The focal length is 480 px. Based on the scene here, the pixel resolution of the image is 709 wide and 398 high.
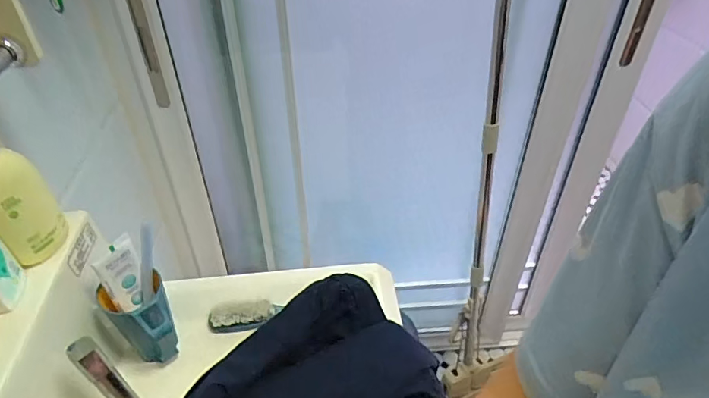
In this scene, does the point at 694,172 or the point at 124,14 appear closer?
the point at 694,172

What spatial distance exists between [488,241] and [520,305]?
37.4cm

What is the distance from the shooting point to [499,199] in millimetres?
1143

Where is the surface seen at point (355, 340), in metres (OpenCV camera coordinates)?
(0.001, 0.161, 0.543)

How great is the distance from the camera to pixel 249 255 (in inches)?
49.83

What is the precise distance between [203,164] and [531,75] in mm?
712

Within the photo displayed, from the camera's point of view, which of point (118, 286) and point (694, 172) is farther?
point (118, 286)

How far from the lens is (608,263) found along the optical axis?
0.840 ft

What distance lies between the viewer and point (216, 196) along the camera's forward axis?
1.13m

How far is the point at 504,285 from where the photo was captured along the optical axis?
1.44m

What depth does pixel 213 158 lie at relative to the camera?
105.3 centimetres

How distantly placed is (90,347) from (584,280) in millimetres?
422

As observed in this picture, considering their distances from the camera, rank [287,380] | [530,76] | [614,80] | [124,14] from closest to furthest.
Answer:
[287,380] → [124,14] → [530,76] → [614,80]

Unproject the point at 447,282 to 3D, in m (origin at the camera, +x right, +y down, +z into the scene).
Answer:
(0.266, 0.242, 1.390)

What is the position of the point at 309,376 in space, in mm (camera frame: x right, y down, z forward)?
(-48, 189, 503)

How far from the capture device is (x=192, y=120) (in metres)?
0.97

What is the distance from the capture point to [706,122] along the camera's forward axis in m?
0.21

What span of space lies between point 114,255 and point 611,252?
1.597 ft

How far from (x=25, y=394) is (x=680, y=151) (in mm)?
606

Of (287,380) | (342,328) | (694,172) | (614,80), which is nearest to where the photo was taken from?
(694,172)

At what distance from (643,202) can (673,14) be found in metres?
0.99

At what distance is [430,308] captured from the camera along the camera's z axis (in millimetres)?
1436

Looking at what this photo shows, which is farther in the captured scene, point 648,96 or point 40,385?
point 648,96
